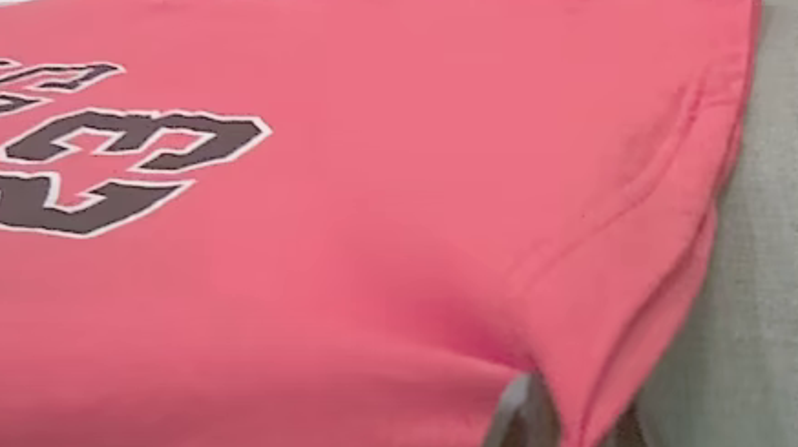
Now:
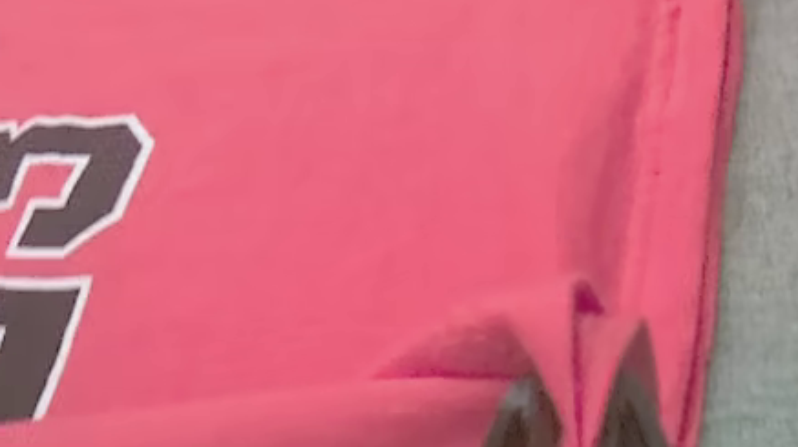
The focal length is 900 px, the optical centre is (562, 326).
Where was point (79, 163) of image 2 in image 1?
moved
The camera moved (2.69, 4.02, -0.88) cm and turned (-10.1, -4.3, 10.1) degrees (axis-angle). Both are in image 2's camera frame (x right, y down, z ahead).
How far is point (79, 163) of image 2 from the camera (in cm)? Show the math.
Match in image 1: it moved, so can't triangulate
Depth by eye ≈ 21.8 cm
